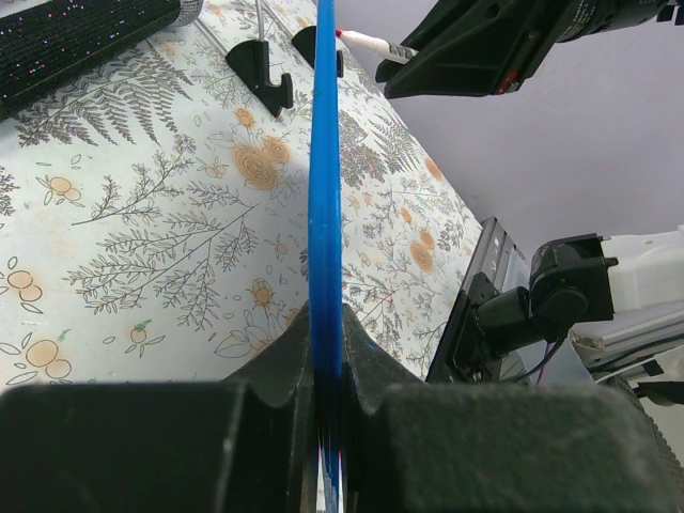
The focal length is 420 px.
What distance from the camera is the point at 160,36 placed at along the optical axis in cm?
34.4

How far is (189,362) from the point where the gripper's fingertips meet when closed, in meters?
0.118

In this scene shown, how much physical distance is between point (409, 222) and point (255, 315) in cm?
27.5

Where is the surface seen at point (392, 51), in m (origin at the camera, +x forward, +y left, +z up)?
(0.268, -0.038, 0.134)

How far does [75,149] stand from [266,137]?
0.171 metres

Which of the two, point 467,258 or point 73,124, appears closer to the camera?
point 73,124

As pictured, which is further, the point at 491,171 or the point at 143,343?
the point at 491,171

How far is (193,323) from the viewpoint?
9.56 inches

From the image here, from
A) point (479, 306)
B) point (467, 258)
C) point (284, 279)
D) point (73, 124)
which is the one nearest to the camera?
point (73, 124)

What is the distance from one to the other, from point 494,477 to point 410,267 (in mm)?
424

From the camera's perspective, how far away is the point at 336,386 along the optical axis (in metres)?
0.093

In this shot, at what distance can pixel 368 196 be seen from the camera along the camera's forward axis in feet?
1.503

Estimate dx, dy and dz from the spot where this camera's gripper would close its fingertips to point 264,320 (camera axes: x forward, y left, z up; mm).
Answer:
(130, 45, -22)

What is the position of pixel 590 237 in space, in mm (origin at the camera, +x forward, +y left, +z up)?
(416, -257, 23)

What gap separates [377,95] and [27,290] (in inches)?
21.47

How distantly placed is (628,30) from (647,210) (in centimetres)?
25.2

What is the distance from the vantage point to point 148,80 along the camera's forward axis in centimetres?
31.0

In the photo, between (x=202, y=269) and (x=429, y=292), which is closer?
(x=202, y=269)

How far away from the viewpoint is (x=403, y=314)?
396 millimetres

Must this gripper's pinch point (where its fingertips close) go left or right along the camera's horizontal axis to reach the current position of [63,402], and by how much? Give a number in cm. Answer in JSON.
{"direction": "left", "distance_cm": 2.0}

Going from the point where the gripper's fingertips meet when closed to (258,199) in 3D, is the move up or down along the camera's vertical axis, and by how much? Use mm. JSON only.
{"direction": "up", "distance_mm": 66}

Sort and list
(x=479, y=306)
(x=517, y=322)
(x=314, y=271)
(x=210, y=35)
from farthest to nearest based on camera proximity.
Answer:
1. (x=479, y=306)
2. (x=517, y=322)
3. (x=210, y=35)
4. (x=314, y=271)

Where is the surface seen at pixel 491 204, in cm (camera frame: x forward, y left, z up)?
(70.4, -26.5, 9.4)

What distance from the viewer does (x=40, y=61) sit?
21.7 centimetres

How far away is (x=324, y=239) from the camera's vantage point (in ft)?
0.271

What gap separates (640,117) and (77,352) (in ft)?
2.297

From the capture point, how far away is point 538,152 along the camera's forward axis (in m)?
0.639
